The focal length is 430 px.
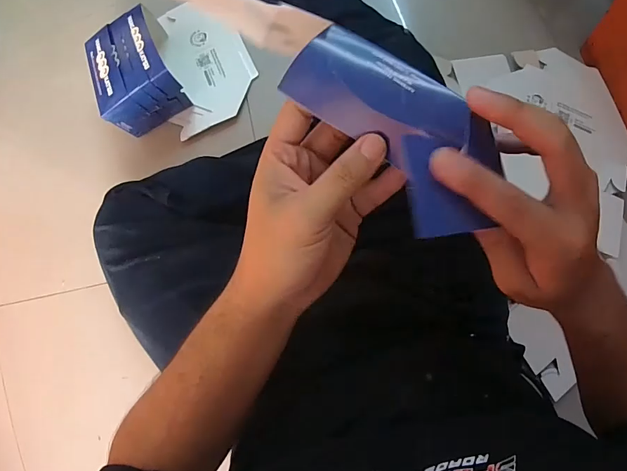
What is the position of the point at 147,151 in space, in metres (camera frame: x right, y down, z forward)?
(-0.287, -0.142, 0.695)

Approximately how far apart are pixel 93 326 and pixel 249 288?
57.6 centimetres

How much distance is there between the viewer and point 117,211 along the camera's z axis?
1.775 ft

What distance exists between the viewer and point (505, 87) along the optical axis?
66.1 cm

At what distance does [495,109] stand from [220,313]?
19.2 cm

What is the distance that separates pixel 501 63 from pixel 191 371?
2.283 ft

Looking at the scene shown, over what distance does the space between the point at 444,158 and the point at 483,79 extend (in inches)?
22.72

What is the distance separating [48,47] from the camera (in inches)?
32.08

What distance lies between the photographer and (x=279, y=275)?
23.8cm

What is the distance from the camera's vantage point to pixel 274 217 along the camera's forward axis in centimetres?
23.6

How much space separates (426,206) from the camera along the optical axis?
7.50 inches

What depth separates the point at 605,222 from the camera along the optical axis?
1.832 ft

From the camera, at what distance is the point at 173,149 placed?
2.262 feet

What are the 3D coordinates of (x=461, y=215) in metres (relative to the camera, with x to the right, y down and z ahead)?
(0.069, -0.009, 0.193)

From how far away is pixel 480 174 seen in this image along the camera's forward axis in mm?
186

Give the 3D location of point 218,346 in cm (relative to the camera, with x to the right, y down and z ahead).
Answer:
(-5.9, 7.0, 25.9)
